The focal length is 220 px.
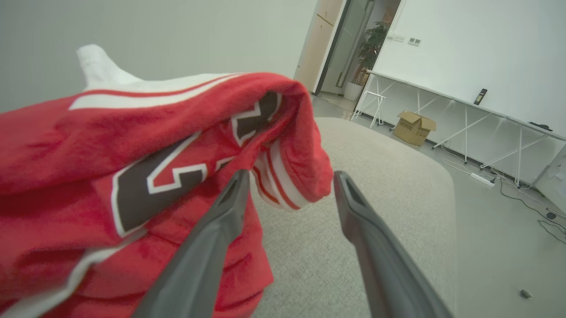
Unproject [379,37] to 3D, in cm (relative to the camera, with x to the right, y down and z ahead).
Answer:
(179.5, -222.9, 393.5)

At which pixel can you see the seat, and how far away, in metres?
[376,185], 0.376 metres

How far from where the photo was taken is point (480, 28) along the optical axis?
8.085 ft

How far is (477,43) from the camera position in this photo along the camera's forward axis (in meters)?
2.52

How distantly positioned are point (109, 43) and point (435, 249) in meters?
0.71

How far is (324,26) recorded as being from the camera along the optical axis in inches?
125.06

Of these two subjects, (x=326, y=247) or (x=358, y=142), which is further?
(x=358, y=142)

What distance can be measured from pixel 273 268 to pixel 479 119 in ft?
12.07

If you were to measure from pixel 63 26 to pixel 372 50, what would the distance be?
4538 millimetres

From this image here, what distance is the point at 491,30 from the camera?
94.68 inches

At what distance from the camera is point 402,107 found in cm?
322.3

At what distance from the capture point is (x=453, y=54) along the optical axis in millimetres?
2693

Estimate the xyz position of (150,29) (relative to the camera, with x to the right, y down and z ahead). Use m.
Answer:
(-0.316, -0.310, 0.509)

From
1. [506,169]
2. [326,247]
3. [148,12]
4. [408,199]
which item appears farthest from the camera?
[506,169]

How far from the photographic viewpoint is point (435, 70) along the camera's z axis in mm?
2848

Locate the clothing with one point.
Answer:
(132, 145)

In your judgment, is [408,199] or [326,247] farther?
[408,199]

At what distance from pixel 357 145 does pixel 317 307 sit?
1.485 ft

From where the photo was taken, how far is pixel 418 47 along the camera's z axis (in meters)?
2.91
